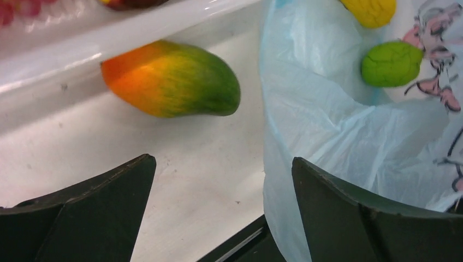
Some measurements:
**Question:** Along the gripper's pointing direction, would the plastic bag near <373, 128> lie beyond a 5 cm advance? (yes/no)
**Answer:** yes

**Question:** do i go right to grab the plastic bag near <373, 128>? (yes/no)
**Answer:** yes

